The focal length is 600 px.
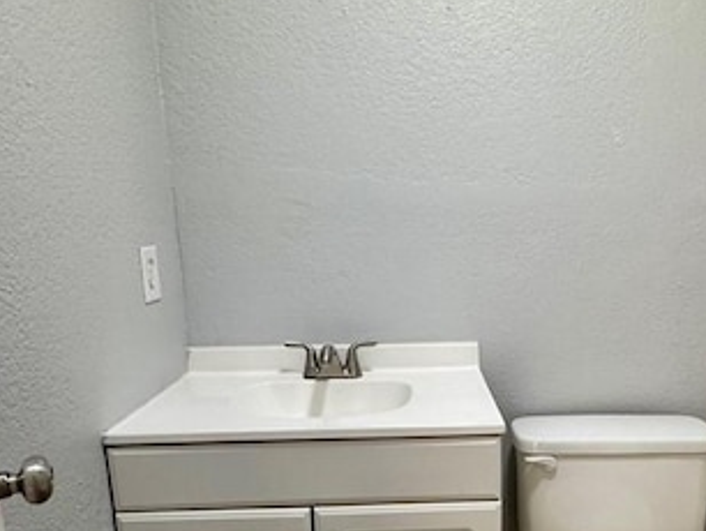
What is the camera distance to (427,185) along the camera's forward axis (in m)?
1.56

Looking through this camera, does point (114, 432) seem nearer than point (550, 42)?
Yes

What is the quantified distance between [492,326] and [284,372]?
22.5 inches

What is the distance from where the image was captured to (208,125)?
1.60 m

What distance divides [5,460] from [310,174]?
943 mm

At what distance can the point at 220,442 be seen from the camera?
3.86 ft

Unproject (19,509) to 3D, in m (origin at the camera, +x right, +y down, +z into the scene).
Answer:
(-0.48, 0.36, 0.91)

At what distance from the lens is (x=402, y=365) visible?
5.20 ft

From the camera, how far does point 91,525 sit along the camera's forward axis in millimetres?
1106

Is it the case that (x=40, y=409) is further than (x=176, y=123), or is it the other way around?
(x=176, y=123)

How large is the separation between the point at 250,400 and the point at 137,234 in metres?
0.46

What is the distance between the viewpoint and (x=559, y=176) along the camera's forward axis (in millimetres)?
1509

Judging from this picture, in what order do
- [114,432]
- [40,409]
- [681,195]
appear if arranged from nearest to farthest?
[40,409], [114,432], [681,195]

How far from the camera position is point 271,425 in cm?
119

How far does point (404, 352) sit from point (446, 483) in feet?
1.60

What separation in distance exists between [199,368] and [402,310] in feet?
1.84

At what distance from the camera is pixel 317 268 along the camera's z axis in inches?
63.2

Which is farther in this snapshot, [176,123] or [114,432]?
[176,123]

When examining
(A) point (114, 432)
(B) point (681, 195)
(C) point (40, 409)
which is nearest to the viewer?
(C) point (40, 409)

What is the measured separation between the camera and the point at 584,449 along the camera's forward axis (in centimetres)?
134

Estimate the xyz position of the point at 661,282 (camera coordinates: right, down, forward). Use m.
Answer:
(0.82, 0.05, 1.49)

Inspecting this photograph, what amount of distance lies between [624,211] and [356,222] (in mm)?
692

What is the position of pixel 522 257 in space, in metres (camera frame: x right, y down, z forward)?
(0.45, -0.02, 1.54)
